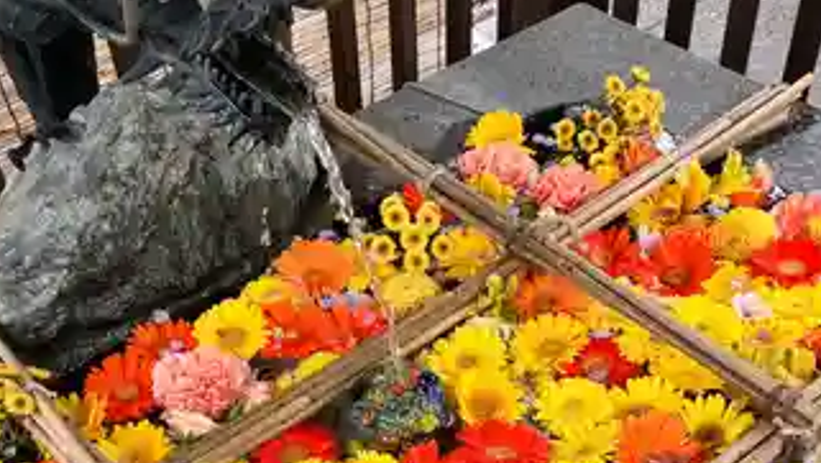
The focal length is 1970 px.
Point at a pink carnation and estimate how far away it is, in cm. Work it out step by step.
Pixel: (200, 382)
Opposite edges: (154, 384), (251, 377)
Span in pixels = sqrt((251 - 154)^2 + (384 - 377)^2) = 97 px
Actual span ≈ 7.2 cm
Distance from the camera = focal length * actual span / span in pixels = 1970 * 7.2 / 97 = 146.2 cm
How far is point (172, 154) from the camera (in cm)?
147.2
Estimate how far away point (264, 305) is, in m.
1.555
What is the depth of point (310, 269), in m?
1.574
